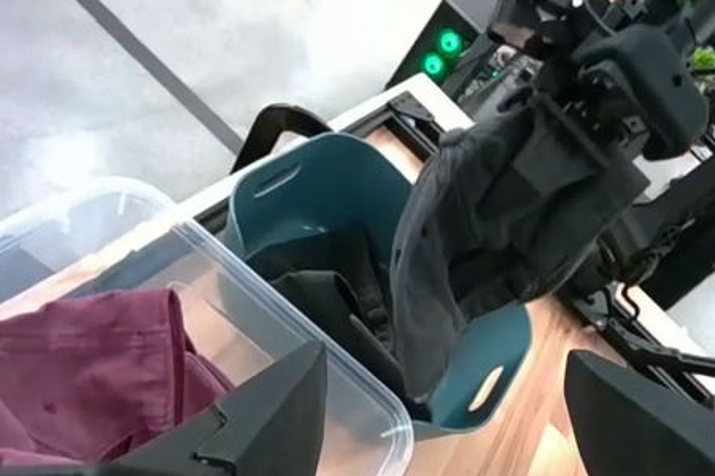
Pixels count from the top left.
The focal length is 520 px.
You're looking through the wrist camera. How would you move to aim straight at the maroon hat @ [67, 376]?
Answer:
left: 23.3 cm, down: 10.9 cm
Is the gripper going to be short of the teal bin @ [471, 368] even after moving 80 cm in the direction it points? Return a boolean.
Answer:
false
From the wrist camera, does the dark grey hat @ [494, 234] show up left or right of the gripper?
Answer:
right
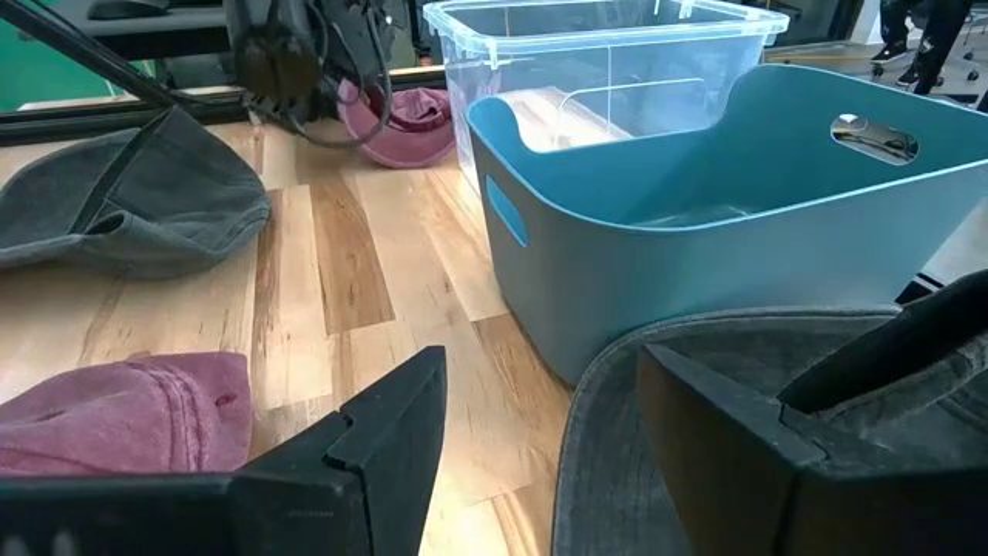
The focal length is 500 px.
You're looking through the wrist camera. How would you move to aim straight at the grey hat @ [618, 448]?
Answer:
right: 4.1 cm, down: 9.2 cm
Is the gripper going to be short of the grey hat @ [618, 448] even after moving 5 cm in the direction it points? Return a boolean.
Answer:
true
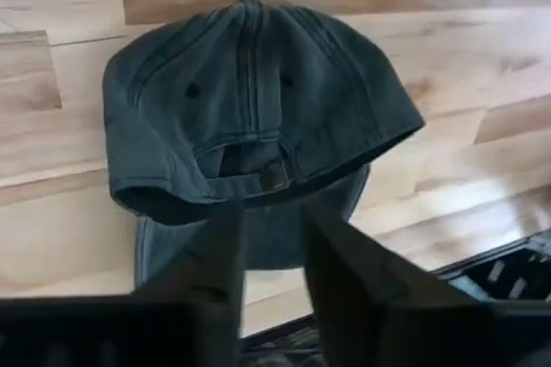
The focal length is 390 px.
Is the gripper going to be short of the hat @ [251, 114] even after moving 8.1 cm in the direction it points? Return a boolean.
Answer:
true
